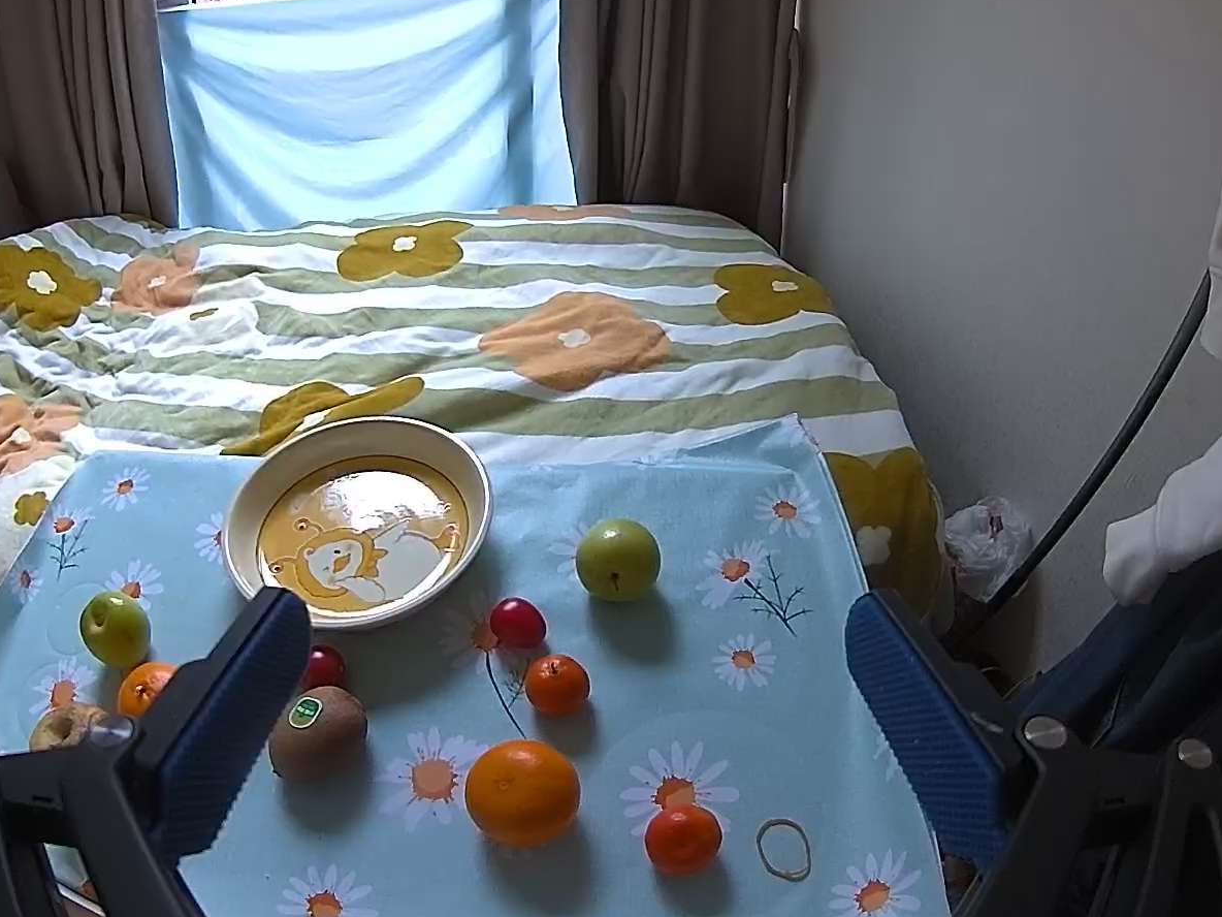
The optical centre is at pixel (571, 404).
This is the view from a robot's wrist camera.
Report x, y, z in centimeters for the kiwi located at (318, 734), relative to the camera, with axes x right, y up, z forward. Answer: (-13.9, -17.1, 29.2)
